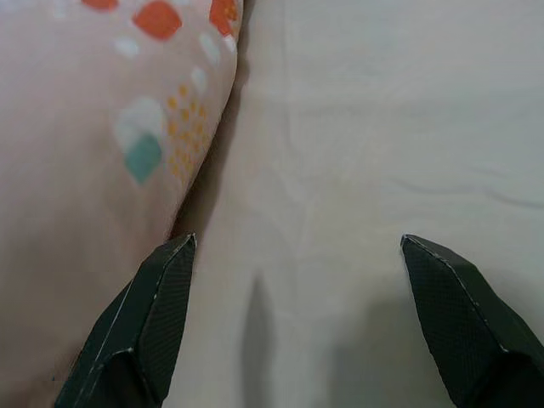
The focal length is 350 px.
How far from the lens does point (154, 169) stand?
17.1 centimetres

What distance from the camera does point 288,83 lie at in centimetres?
27.1

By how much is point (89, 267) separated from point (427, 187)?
0.487 ft

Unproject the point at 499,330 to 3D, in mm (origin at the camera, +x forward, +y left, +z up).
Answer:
(68, -45, -26)

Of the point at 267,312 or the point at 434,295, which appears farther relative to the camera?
the point at 267,312

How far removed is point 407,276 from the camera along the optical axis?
144mm

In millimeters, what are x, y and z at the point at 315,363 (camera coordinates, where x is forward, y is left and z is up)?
(145, -18, -69)

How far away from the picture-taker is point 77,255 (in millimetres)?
119

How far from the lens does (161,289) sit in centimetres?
7.8

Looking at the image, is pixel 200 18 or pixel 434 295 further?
pixel 200 18

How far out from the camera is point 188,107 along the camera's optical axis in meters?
0.202

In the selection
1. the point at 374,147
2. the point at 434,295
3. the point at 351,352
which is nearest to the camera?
the point at 434,295

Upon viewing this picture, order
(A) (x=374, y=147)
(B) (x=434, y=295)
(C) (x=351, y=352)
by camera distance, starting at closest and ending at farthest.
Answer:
1. (B) (x=434, y=295)
2. (C) (x=351, y=352)
3. (A) (x=374, y=147)

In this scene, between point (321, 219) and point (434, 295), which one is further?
point (321, 219)

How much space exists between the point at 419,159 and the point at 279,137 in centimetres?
10.1

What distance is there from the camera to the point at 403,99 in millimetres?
205

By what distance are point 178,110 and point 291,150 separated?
0.077 m

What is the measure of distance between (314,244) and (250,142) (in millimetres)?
110

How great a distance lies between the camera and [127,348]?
0.065 metres

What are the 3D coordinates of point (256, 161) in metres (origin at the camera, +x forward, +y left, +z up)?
(0.245, 0.012, 0.027)

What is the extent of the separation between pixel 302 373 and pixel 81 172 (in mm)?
124

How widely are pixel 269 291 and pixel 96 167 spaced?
0.100m

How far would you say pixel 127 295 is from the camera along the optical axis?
75 mm
